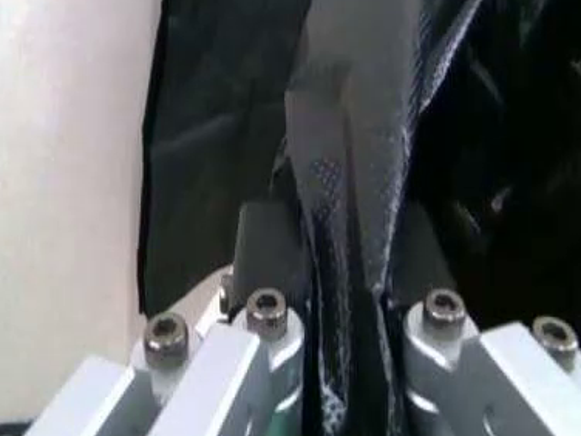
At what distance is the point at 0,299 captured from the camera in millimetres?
399

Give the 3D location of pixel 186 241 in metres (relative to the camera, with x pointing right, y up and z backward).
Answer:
(-0.077, -0.013, -0.369)

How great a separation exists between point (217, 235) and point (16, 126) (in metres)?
0.156

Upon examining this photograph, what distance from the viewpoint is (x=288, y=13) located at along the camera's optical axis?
0.351m

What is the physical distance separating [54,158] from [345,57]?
31.2 centimetres

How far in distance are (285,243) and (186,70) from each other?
0.711 ft

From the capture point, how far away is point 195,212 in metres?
0.365

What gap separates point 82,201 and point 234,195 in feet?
0.391

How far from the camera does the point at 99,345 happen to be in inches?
18.09

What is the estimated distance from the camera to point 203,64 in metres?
0.311

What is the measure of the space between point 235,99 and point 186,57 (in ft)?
0.206

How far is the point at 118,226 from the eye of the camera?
1.353 feet

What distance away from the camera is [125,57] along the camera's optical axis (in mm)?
351

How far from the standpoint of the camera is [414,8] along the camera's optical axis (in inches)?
4.35

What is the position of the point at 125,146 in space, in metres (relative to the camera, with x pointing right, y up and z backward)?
(-0.128, 0.042, -0.383)

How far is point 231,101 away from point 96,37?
0.318 ft

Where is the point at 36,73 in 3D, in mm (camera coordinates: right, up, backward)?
(-171, 73, -329)

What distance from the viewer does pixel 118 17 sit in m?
0.334
